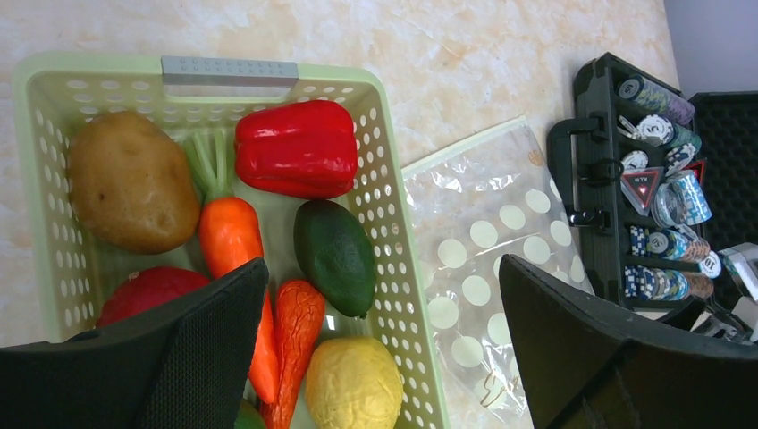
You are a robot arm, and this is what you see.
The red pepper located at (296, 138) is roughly 8 cm across.
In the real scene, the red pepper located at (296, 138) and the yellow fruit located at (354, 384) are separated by 17 cm, point to point.
